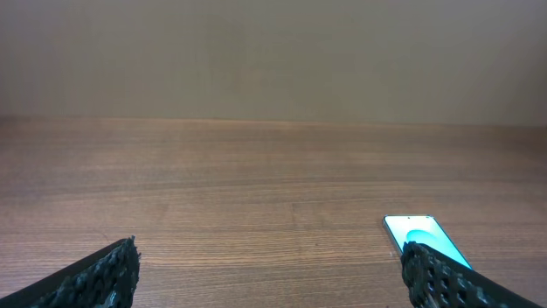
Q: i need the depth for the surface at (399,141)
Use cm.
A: Roughly 58.7cm
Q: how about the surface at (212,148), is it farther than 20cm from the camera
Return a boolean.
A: True
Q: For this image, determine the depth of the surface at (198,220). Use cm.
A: Roughly 35.4cm
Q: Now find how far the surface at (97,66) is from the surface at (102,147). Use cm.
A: Roughly 17.2cm
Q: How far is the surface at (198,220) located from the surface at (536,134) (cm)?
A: Roughly 80.2cm
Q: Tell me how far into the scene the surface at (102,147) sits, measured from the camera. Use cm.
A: Roughly 49.5cm
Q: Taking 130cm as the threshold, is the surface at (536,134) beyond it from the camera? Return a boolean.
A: False
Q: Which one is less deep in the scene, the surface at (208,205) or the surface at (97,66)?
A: The surface at (208,205)
